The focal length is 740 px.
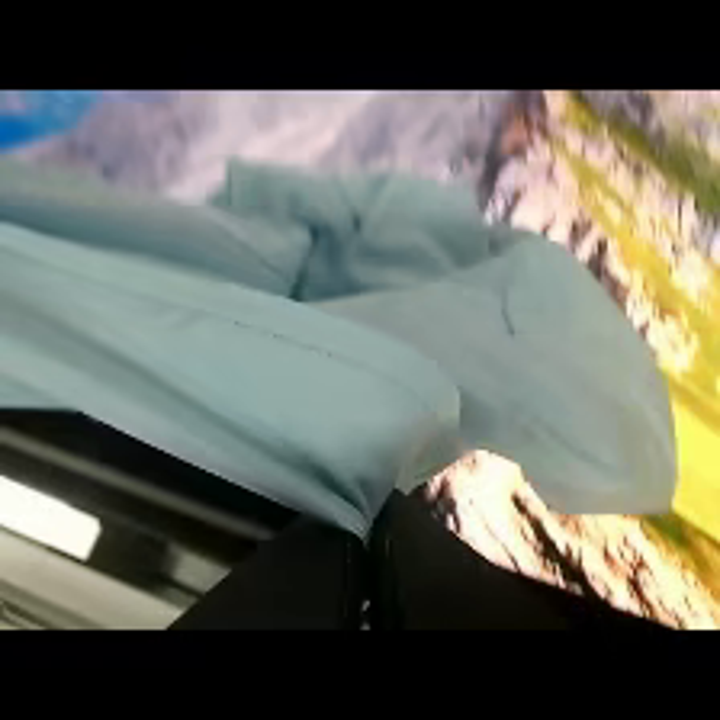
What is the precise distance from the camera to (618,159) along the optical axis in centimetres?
58.5

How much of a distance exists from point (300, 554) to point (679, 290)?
51.2cm

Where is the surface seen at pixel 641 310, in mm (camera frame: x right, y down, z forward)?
(244, -68, 554)

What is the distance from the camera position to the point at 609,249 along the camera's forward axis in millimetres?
570

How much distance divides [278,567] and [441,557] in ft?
0.095

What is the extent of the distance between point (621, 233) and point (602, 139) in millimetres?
82

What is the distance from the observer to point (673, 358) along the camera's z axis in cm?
54.0

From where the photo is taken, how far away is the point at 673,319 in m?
0.546

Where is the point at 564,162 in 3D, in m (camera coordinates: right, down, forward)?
(0.200, -0.192, 0.597)

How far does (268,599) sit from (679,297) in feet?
1.734

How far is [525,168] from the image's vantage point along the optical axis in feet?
1.970

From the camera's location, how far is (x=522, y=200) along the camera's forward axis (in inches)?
23.38

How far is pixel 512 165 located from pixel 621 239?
0.350ft

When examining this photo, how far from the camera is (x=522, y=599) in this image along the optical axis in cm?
11.1

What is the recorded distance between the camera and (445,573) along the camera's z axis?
0.123 meters

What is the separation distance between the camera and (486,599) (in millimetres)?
114

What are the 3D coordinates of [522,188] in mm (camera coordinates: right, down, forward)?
(166, -171, 596)

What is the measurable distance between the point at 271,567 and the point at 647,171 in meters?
0.562
